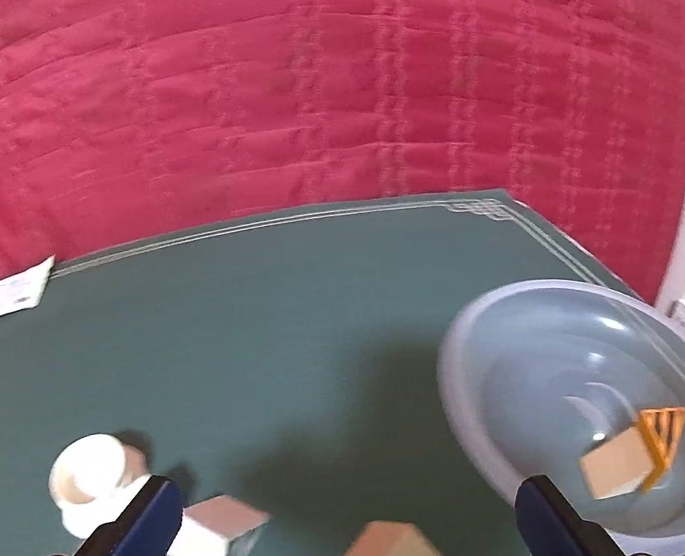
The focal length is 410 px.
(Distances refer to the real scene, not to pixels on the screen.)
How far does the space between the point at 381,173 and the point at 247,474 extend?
420mm

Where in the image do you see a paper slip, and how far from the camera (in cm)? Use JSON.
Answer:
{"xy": [6, 295], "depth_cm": 39.1}

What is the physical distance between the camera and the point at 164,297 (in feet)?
1.17

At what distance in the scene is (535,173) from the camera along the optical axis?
1.834ft

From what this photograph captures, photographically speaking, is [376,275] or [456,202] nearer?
[376,275]

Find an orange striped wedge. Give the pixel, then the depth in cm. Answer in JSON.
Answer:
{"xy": [662, 435], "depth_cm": 16.3}

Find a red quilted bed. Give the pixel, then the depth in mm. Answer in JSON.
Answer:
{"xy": [283, 59], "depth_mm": 434}

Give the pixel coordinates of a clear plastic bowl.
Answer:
(542, 318)

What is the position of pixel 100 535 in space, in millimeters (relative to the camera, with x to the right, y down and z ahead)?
(-54, 53, 64)

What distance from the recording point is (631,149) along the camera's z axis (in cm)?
55.8

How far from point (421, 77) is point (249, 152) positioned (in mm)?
233

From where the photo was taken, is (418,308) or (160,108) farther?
(160,108)

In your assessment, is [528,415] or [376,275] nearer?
[528,415]

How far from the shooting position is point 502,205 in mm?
516

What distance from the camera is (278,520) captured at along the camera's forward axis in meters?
0.18

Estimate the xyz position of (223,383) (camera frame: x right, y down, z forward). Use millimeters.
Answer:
(-81, 69, 262)

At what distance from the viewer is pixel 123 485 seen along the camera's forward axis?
0.17 m

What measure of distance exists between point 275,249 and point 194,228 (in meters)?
0.14

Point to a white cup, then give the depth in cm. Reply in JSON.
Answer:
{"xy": [90, 478], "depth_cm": 17.1}

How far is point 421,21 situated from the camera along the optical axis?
0.43 metres

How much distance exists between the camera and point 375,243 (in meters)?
0.42

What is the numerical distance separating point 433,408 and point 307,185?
13.93 inches
